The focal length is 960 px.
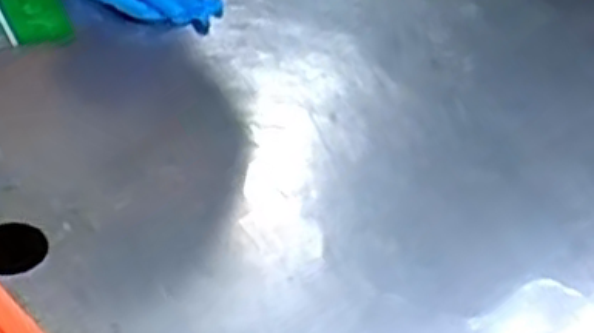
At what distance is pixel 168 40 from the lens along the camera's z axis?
105.3 centimetres

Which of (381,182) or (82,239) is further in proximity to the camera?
(381,182)

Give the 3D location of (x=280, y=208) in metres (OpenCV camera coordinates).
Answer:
(-0.015, 0.039, 0.872)

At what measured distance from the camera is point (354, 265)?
81.6cm

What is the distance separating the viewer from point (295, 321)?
0.770 metres

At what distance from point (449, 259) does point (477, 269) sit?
2.5 cm

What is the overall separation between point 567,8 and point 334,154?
416 mm

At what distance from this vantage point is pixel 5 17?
3.450 feet

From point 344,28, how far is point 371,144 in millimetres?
192

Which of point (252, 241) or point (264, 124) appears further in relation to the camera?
point (264, 124)

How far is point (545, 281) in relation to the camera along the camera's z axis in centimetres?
82.8

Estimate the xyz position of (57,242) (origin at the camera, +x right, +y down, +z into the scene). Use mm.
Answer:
(-201, 64, 811)

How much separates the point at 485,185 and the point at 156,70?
0.368 meters

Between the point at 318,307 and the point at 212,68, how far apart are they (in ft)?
1.128

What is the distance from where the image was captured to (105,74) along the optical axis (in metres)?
1.029

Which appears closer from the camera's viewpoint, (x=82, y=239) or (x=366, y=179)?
(x=82, y=239)

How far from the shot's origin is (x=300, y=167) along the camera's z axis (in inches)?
35.84

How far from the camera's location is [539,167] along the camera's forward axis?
0.937 m

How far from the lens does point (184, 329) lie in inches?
29.85

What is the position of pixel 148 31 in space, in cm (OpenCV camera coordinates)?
(-16.2, -14.8, 106.2)

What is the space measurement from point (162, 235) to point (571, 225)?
37.5 centimetres
